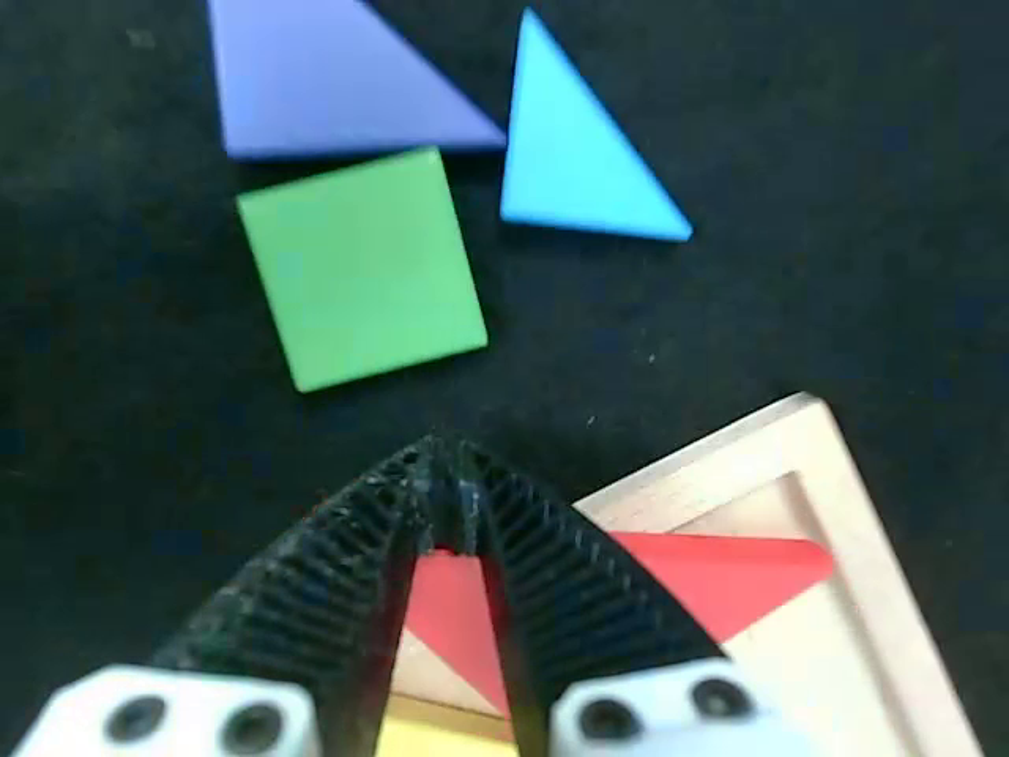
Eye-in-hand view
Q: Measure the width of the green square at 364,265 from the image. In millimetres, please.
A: roughly 36 mm
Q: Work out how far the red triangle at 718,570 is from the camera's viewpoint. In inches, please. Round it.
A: roughly 5 in
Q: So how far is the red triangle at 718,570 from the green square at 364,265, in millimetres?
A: roughly 88 mm
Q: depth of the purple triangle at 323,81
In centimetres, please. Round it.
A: roughly 13 cm
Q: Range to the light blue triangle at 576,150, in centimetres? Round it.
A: roughly 13 cm
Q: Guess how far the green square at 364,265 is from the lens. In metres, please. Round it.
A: roughly 0.13 m
